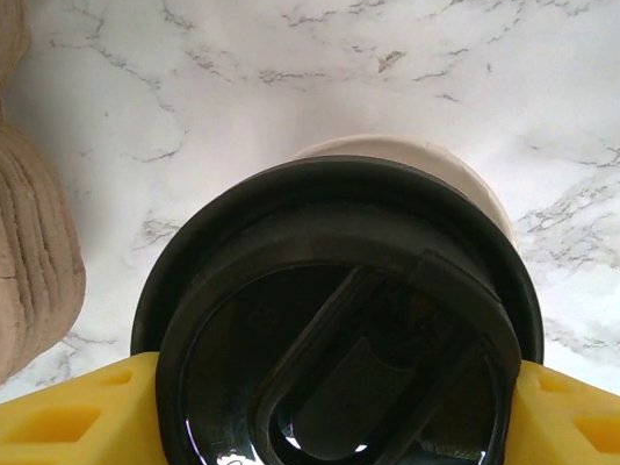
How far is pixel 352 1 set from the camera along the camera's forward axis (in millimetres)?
213

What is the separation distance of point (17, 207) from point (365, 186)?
13.6cm

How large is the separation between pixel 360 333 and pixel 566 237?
0.670ft

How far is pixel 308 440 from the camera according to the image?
8.2cm

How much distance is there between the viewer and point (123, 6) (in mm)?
215

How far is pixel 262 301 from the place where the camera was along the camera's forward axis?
7.9cm

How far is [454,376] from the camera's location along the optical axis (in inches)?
3.04

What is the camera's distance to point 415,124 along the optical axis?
225 mm

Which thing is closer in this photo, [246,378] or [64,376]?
[246,378]

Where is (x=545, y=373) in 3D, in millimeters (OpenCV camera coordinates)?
(44, 26, 82)

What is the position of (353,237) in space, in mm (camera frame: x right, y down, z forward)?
(7, 1, 74)

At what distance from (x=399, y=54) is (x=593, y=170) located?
4.62 inches

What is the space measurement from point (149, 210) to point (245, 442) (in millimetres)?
173

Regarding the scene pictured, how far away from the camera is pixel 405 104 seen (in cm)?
22.3

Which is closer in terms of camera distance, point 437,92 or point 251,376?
point 251,376

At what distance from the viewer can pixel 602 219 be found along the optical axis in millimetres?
234

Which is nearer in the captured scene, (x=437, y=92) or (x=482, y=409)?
(x=482, y=409)
